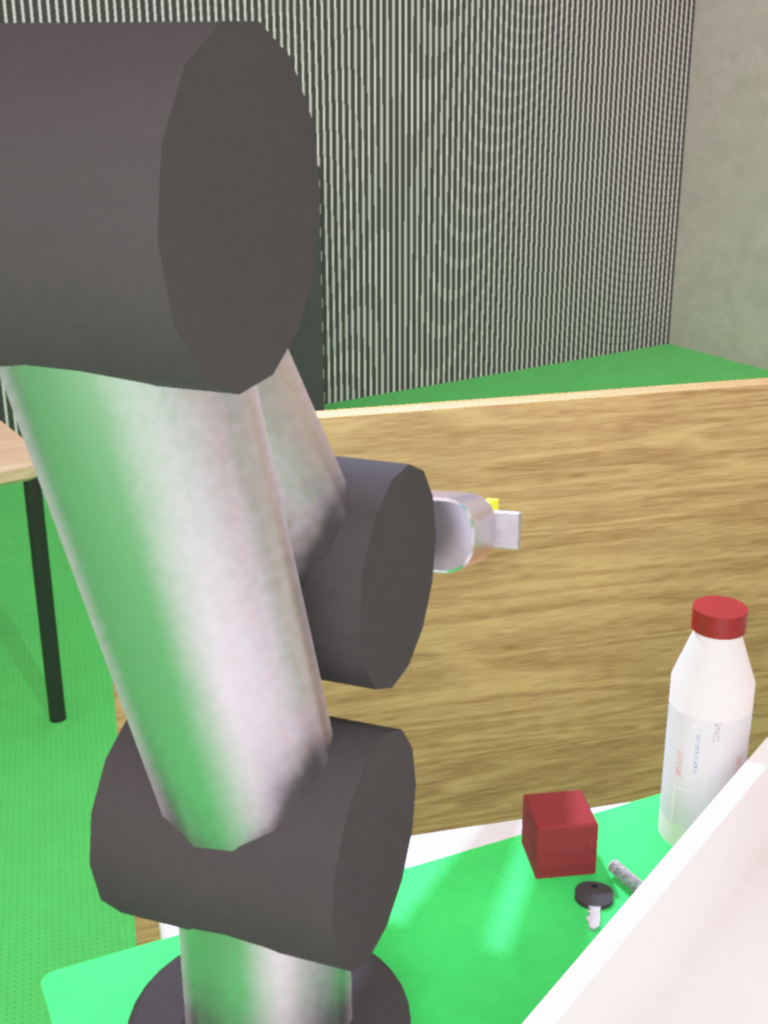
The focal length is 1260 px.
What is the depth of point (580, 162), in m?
4.17
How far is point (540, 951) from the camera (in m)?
0.65
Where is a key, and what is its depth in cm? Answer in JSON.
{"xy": [593, 900], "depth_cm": 68.6}
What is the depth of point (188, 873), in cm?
48.8
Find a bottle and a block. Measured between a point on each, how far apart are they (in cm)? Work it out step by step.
Bottle: pixel (706, 714), depth ≈ 69.7 cm
Block: pixel (559, 834), depth ≈ 69.8 cm
Gap in the image plane ≈ 10.5 cm
Depth gap = 69.8 - 69.7 = 0.1 cm
Distance = sqrt(gap in the image plane^2 + depth gap^2) = sqrt(10.5^2 + 0.1^2) = 10.5 cm
